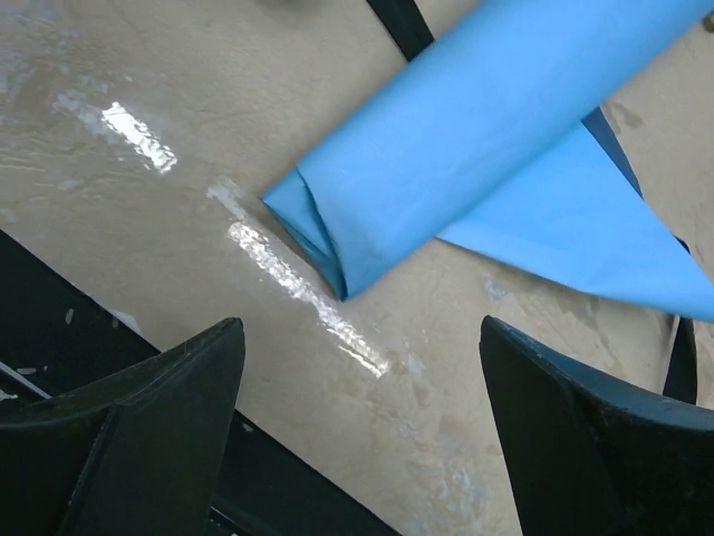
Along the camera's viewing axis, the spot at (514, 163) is 233 millimetres out.
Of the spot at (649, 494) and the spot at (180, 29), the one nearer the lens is the spot at (649, 494).
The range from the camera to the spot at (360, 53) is 229 millimetres.
